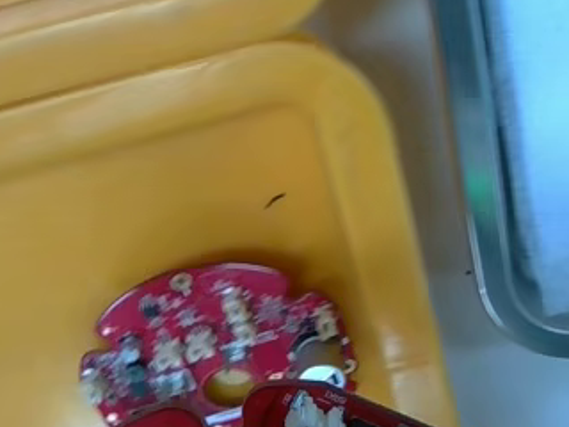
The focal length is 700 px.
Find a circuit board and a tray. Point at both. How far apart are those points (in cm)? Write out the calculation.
Circuit board: at (187, 338), depth ≈ 23.4 cm
Tray: at (301, 161), depth ≈ 23.5 cm
Difference across the image ≈ 7.1 cm
Depth difference = 23.5 − 23.4 = 0.1 cm
Distance = √(difference across the image² + depth difference²) = √(7.1² + 0.1²) = 7.1 cm
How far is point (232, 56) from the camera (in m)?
0.158
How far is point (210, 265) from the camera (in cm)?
22.9
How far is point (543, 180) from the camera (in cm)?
24.5
